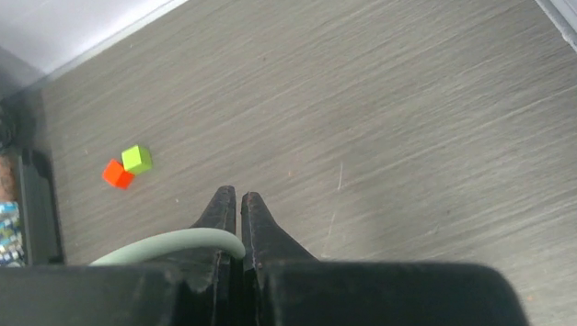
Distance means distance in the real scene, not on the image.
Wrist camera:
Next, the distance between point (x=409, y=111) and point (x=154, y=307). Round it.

As the crow flies, point (x=409, y=111) to point (x=154, y=307) is 41 cm.

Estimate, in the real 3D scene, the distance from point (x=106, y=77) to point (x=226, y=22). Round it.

Measured in 3D, the distance from point (x=106, y=77) to point (x=226, y=22) is 20 cm.

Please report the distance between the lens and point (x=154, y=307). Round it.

In this image, the depth of point (x=154, y=307) is roughly 3 cm.

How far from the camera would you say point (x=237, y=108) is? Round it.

The picture puts point (x=237, y=108) at a depth of 47 cm.

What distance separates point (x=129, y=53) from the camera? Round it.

Along the camera's viewing axis, point (x=129, y=53) is 54 cm out.

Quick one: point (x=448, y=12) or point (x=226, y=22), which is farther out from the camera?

Of point (x=226, y=22) and point (x=448, y=12), the camera is farther from point (x=226, y=22).

